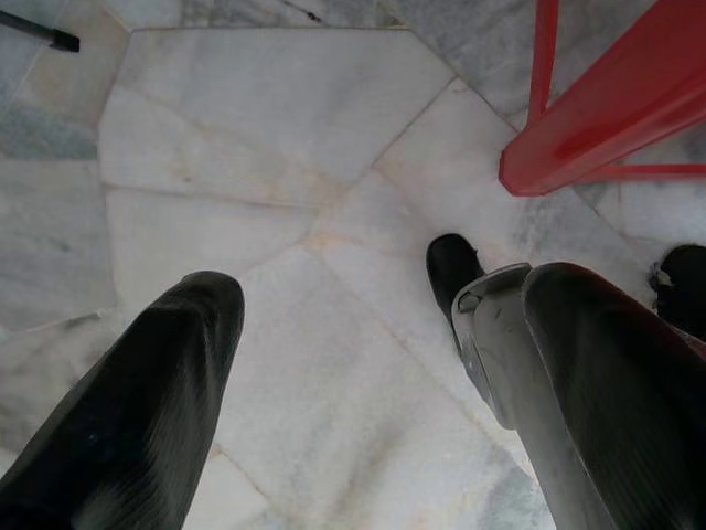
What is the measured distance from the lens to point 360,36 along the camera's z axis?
63.0 cm

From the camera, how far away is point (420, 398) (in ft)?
2.119

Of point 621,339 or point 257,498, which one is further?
point 257,498

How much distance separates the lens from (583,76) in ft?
1.262

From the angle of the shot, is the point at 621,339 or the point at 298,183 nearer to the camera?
the point at 621,339

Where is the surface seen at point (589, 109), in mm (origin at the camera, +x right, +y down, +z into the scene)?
(195, -129, 373)

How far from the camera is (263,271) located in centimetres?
66.7

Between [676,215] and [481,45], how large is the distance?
34.8 cm

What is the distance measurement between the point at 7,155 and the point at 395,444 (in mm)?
755

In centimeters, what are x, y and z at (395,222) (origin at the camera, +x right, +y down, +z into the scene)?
(5.5, -6.0, 64.0)

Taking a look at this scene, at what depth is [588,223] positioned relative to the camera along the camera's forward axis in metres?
0.611

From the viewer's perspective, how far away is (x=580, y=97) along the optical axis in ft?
1.259

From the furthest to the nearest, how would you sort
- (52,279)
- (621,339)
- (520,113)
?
1. (52,279)
2. (520,113)
3. (621,339)

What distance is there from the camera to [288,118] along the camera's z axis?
64.9cm

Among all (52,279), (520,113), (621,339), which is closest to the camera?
(621,339)

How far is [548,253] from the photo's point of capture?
620mm

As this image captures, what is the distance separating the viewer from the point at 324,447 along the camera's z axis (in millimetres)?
668

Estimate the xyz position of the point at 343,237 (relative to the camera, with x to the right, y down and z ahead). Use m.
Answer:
(-0.019, -0.038, 0.650)

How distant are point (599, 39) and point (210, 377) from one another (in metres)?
0.696

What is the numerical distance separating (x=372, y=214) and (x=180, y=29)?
396 mm

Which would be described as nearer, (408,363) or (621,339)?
(621,339)

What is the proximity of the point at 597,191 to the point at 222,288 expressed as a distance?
634 mm

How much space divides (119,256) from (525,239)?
60.9 centimetres
